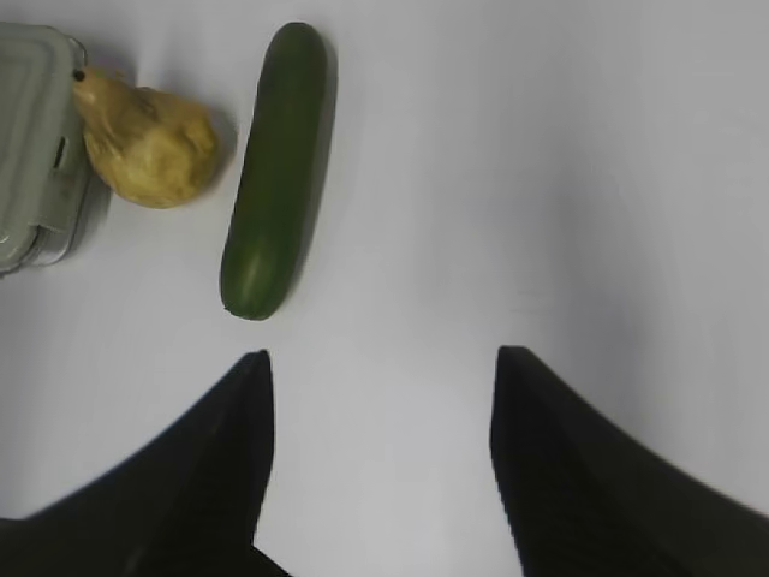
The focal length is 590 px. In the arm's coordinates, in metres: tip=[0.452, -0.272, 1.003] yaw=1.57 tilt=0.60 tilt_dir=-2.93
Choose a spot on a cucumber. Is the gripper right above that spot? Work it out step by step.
Cucumber: pixel (274, 168)
Spot straight below the gripper: (429, 372)
Error right in the picture ≈ -0.082 m
Error up in the picture ≈ 0.112 m
Picture right, in the arm's axes = (cos(yaw), sin(yaw)) = (cos(1.57), sin(1.57)) = (0.001, 1.000)
Picture up, in the arm's axes = (-sin(yaw), cos(yaw)) = (-1.000, 0.001)
Move = error right × picture right + error up × picture up = -0.082 × (0.001, 1.000) + 0.112 × (-1.000, 0.001) = (-0.112, -0.082) m
New position = tip + move = (0.452, -0.272) + (-0.112, -0.082) = (0.340, -0.354) m
Length of the move = √((-0.112)² + (-0.082)²) = 0.139 m
Lined up (within 0.02 m)? 0.139 ≥ 0.02, so no
